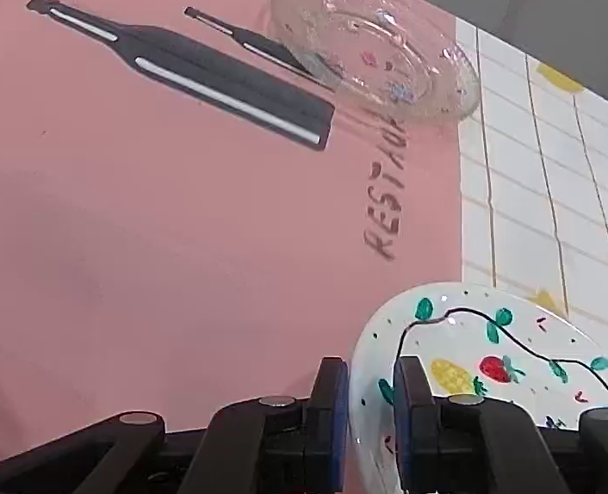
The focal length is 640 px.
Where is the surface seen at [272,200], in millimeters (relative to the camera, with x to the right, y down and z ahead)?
(-14, -20, 282)

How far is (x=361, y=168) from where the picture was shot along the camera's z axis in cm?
31.9

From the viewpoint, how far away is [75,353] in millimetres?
203

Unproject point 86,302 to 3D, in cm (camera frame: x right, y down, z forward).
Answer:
(-7.6, 2.0, 21.6)

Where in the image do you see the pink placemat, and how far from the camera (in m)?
(135,206), 0.250 m

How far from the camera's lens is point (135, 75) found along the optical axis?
0.294 meters

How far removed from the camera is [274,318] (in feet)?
0.804

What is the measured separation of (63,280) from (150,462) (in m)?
0.143

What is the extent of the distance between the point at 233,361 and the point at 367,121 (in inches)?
6.78

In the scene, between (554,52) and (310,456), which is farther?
(554,52)

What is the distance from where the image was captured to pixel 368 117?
34.9 cm

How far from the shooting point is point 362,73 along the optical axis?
1.231 feet

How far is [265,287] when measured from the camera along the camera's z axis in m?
0.252

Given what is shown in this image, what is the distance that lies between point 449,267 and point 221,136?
12.4 cm

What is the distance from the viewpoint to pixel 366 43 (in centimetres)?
39.7

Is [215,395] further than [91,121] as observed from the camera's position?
No

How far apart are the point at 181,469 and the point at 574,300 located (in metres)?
0.289

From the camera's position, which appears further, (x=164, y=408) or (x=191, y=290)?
(x=191, y=290)

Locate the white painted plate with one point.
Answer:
[497,369]
